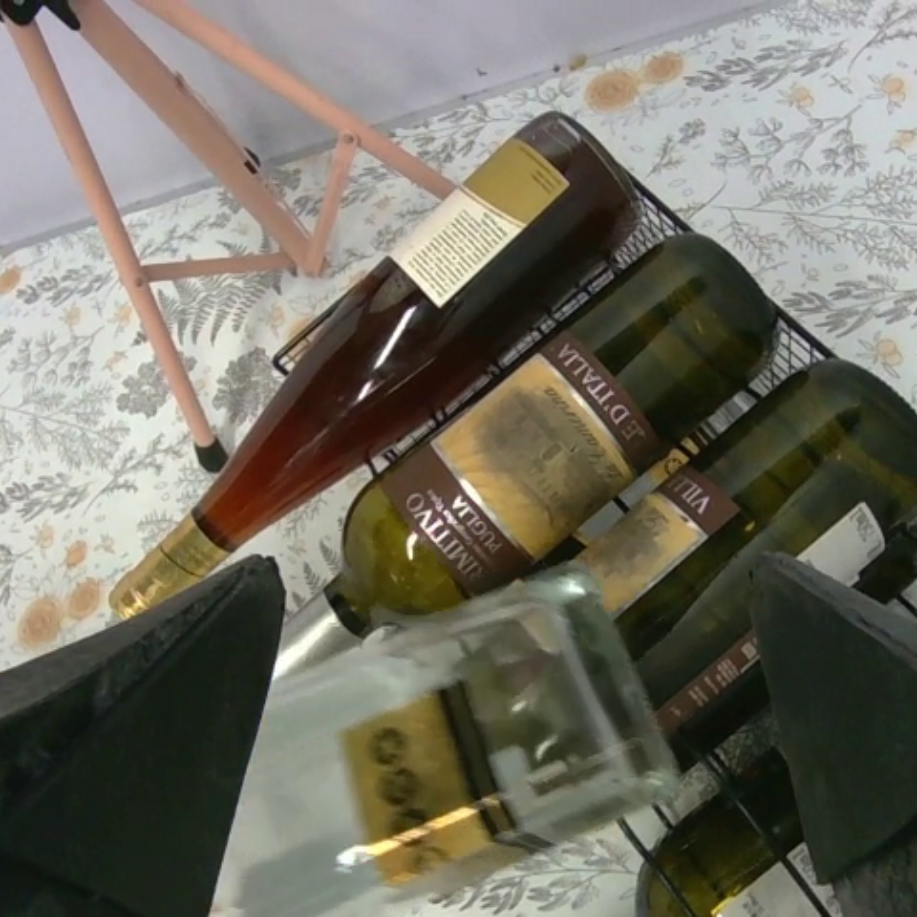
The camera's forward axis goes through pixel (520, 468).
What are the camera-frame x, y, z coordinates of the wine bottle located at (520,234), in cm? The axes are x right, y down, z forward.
(0.0, -10.5, 36.9)
